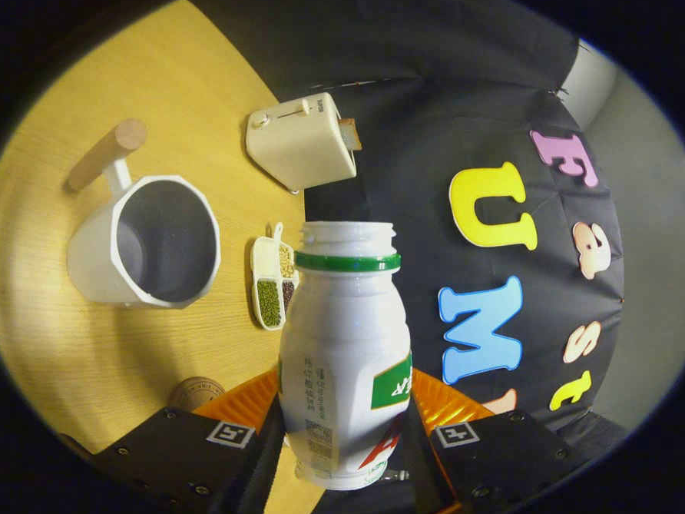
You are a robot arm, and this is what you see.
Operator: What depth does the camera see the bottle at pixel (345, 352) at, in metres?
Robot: 0.076 m
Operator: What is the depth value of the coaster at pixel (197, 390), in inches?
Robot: 7.4 in
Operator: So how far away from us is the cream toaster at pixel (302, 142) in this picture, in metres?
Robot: 0.371 m
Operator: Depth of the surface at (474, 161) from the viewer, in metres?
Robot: 0.746 m
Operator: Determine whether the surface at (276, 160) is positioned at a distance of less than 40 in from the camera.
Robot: yes
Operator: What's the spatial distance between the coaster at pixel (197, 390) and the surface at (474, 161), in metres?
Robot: 0.993 m
